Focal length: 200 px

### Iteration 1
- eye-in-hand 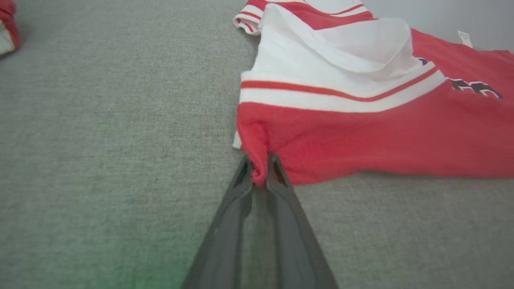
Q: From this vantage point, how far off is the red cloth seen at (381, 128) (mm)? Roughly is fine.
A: It's 121 millimetres away.
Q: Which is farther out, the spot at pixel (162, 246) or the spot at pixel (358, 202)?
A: The spot at pixel (358, 202) is further away.
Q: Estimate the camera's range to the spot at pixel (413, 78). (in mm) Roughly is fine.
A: It's 135 millimetres away.
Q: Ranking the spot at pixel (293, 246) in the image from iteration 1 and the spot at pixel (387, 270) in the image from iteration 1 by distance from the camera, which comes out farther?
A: The spot at pixel (387, 270) in the image from iteration 1 is farther.
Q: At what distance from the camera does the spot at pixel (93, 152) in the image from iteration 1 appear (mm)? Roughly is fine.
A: Estimated at 94 millimetres.

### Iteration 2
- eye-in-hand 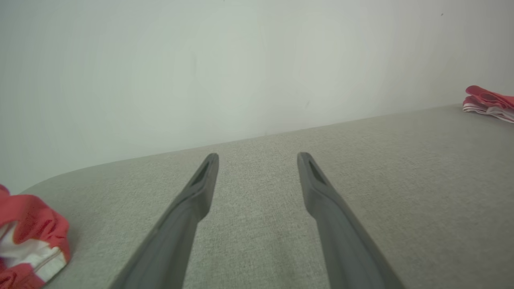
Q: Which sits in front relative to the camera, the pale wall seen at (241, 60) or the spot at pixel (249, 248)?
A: Closer: the spot at pixel (249, 248)
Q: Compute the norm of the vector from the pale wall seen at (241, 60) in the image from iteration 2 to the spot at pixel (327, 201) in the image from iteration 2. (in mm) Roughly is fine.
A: Roughly 432 millimetres in a straight line.
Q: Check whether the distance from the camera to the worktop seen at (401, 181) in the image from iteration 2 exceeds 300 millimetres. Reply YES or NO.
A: NO
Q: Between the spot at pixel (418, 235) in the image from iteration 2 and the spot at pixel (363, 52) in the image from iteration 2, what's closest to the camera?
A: I'd say the spot at pixel (418, 235) in the image from iteration 2.
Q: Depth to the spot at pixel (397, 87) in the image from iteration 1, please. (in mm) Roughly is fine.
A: It's 133 millimetres away.
